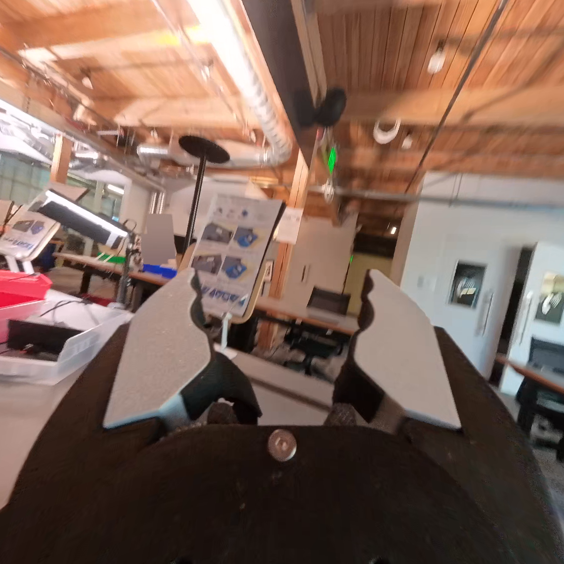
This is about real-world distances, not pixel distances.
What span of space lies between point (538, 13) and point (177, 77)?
3889mm

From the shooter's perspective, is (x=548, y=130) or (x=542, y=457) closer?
(x=542, y=457)

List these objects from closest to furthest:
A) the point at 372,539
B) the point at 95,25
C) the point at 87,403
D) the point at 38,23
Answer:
1. the point at 372,539
2. the point at 87,403
3. the point at 95,25
4. the point at 38,23

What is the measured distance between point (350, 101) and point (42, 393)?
12.443ft

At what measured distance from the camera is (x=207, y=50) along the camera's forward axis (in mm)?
2813

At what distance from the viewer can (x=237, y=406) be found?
0.154 meters

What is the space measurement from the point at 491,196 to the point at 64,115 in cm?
770.8

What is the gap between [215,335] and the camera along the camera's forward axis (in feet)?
8.787

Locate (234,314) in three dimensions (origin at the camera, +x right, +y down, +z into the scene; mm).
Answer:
(-152, 104, 764)

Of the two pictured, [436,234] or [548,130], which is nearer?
[548,130]

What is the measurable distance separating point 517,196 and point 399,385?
5.632 m

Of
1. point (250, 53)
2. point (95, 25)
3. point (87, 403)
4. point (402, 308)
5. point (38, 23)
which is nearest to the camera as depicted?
point (87, 403)

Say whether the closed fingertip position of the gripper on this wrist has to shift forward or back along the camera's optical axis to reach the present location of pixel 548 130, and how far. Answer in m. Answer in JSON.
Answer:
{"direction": "forward", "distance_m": 2.758}

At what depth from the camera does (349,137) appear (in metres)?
3.889

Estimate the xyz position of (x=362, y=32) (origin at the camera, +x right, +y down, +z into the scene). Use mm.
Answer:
(774, -2394, 2273)

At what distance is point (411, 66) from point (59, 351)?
3645 mm

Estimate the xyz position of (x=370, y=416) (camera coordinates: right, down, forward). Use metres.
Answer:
(0.026, 0.039, 0.069)

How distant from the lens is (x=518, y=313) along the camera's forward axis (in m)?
3.733

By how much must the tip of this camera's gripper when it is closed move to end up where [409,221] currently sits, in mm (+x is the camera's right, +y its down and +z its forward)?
(2627, -1225, 4714)

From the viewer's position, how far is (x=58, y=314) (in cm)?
67.3

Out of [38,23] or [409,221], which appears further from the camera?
[409,221]

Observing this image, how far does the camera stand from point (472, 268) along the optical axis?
13.623 feet

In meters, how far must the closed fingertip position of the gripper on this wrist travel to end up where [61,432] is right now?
0.112

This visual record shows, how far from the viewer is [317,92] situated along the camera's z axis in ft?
8.779

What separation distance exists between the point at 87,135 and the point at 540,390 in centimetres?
711.8

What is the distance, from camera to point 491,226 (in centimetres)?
407.8

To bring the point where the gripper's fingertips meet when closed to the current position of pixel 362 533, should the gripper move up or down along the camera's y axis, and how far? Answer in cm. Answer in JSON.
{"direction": "down", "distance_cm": 5.0}
